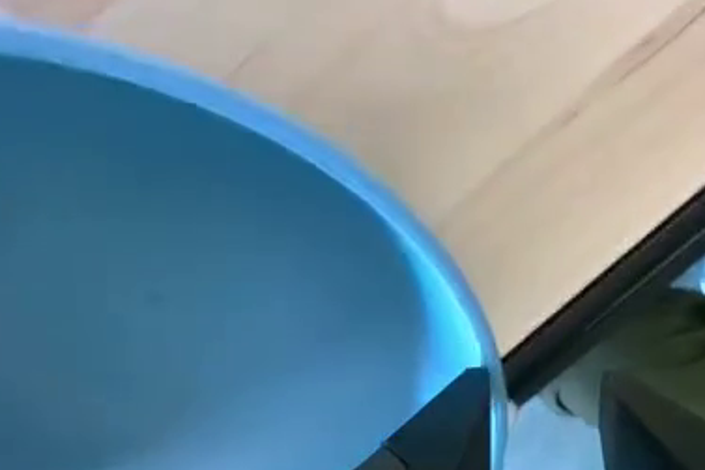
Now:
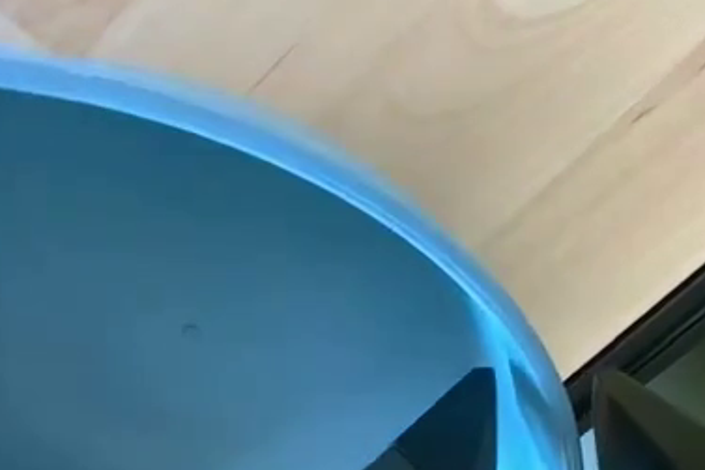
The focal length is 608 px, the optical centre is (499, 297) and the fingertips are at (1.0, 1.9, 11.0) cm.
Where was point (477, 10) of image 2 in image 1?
[430, 17]
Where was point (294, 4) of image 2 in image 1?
[268, 1]
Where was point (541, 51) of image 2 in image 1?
[486, 55]
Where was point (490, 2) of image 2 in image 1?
[442, 11]
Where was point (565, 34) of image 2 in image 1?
[507, 42]
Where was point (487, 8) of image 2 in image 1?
[439, 16]
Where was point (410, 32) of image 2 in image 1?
[373, 31]
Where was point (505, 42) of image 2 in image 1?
[456, 45]
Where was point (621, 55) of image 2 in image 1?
[555, 63]
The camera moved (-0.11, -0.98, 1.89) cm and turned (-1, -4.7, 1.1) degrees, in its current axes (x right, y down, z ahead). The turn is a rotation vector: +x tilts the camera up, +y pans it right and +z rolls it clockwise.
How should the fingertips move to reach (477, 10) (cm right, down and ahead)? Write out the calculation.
In image 1: (430, 17)
Lens distortion: small
With the camera's turn undone = (430, 17) rotated by (1, 4.7, -1.1) degrees = (474, 7)
Parallax in x = 474 − 477 = -3 px, too small to triangulate
Estimated depth ≈ 13.0 cm
Right of the camera = (x − centre x) × depth ÷ focal length = (477 − 499) × 13.0 ÷ 608 = -0.5 cm
Down from the camera = (y − centre y) × depth ÷ focal length = (10 − 297) × 13.0 ÷ 608 = -6.1 cm
Offset = (right, down, depth) − fingertips = (-0.5, -6.1, 13.0) − (1.0, 1.9, 11.0) = (-1.5, -8.0, 2.0) cm
Between the fingers? no
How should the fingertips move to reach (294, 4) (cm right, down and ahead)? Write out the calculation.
In image 1: (268, 1)
Lens distortion: small
With the camera's turn undone = (268, 1) rotated by (1, 4.7, -1.1) degrees = (316, 0)
Parallax in x = 316 − 294 = 22 px
Pixels from centre = 316 − 499 = -183 px
Depth = (focal length × move right − pixels from centre × move ahead) ÷ parallax = (608 × (-0.11) − (-183) × 1.89) ÷ 22 = (-66.88 − (-345.87)) ÷ 22 = 278.99 ÷ 22 = 12.7 cm
Right of the camera = (x − centre x) × depth ÷ focal length = (294 − 499) × 12.7 ÷ 608 = -4.3 cm
Down from the camera = (y − centre y) × depth ÷ focal length = (4 − 297) × 12.7 ÷ 608 = -6.1 cm
Offset = (right, down, depth) − fingertips = (-4.3, -6.1, 12.7) − (1.0, 1.9, 11.0) = (-5.3, -8.0, 1.7) cm
Between the fingers? no
